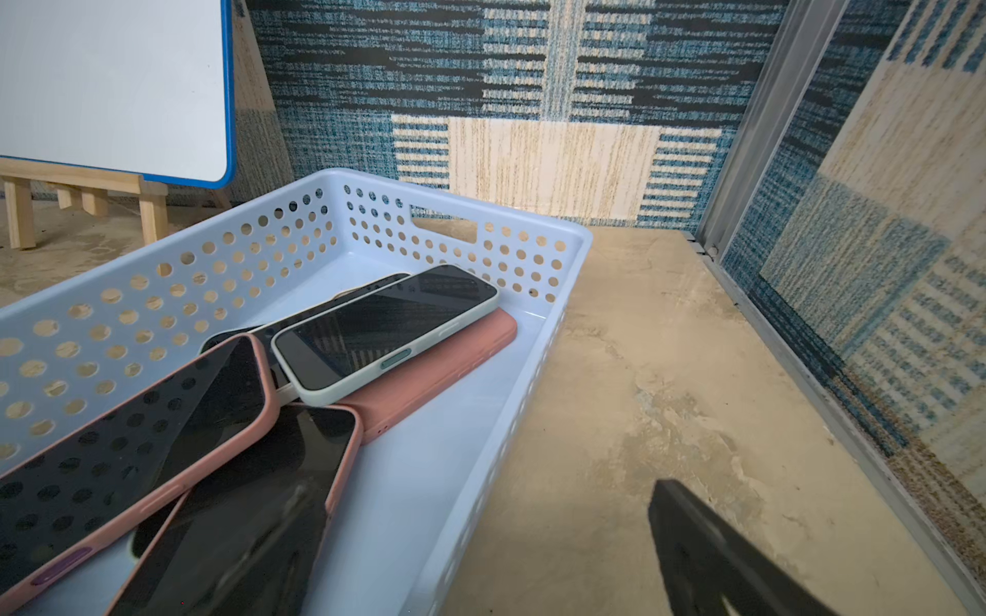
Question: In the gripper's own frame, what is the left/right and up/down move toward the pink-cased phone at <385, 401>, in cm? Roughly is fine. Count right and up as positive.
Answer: [-7, -6]

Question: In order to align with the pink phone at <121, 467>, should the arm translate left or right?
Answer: left

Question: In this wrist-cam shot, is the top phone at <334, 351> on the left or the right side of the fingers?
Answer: left

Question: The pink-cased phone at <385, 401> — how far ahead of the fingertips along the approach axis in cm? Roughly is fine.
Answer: 11

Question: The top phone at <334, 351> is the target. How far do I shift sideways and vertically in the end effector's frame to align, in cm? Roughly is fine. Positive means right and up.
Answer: [-10, -4]

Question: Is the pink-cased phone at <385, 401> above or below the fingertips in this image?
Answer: above

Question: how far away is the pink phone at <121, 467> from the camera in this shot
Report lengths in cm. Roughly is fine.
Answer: 16

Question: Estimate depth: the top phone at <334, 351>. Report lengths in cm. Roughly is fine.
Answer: 22

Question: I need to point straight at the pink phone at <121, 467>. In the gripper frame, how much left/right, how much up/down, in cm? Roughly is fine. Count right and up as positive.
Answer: [-17, -5]

